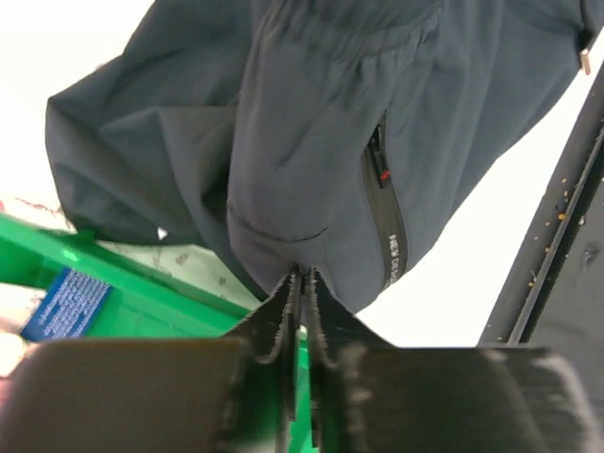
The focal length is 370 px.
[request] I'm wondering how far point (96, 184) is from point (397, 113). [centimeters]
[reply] roughly 19.1cm
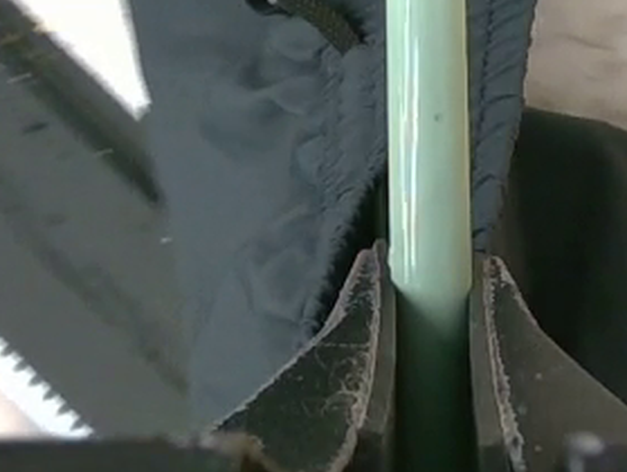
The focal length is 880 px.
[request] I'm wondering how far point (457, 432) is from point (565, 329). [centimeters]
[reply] roughly 28.6cm
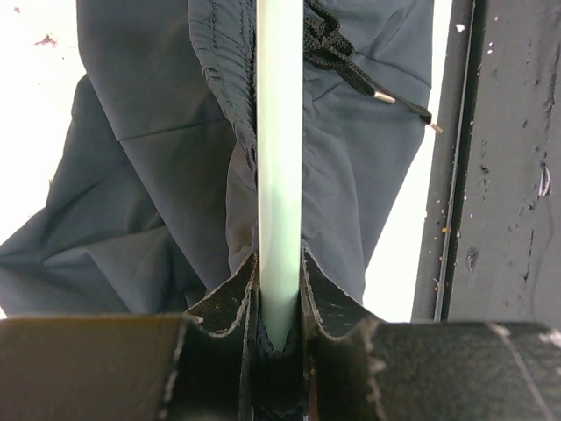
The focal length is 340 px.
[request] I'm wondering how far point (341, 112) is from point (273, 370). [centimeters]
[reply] roughly 19.0cm
